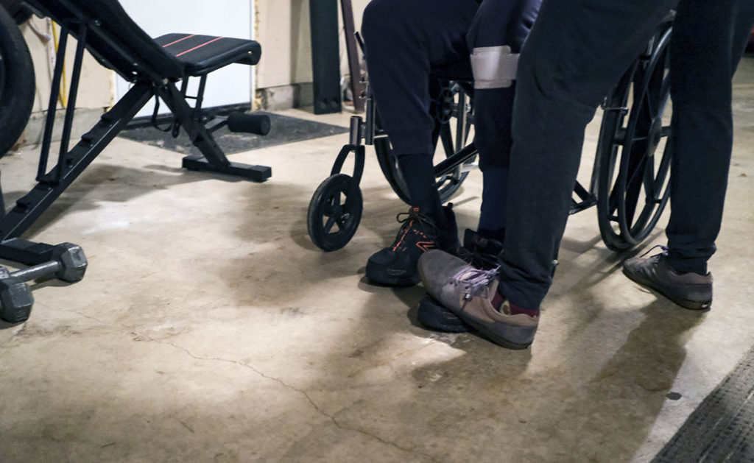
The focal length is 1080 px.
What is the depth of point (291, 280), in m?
2.559
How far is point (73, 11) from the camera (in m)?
2.675
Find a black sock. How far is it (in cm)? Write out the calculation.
Position in the image: (420, 183)
Edge pixels: (410, 154), (436, 220)
Apparent size = sqrt((436 - 410)**2 + (220 - 154)**2) = 71 px
Actual size ~ 16.3 cm
Depth = focal length * actual size / apparent size = 1080 * 16.3 / 71 = 247.9 cm
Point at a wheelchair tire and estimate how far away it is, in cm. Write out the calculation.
Position in the image: (635, 151)
Edge pixels: (619, 250), (664, 24)
Apparent size = sqrt((664 - 619)**2 + (250 - 24)**2) = 230 px
Actual size ~ 56.3 cm
Depth = focal length * actual size / apparent size = 1080 * 56.3 / 230 = 264.4 cm
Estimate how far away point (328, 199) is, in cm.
267.0
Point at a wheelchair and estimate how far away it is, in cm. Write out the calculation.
Position in the image: (454, 157)
Edge pixels: (316, 190), (668, 135)
Apparent size = sqrt((668 - 316)**2 + (190 - 135)**2) = 356 px
Actual size ~ 89.2 cm
Depth = focal length * actual size / apparent size = 1080 * 89.2 / 356 = 270.6 cm
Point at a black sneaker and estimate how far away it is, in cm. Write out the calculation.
Position in the image: (477, 259)
Edge pixels: (432, 328), (488, 238)
Apparent size = sqrt((488 - 432)**2 + (328 - 238)**2) = 106 px
Actual size ~ 23.4 cm
Depth = focal length * actual size / apparent size = 1080 * 23.4 / 106 = 238.4 cm
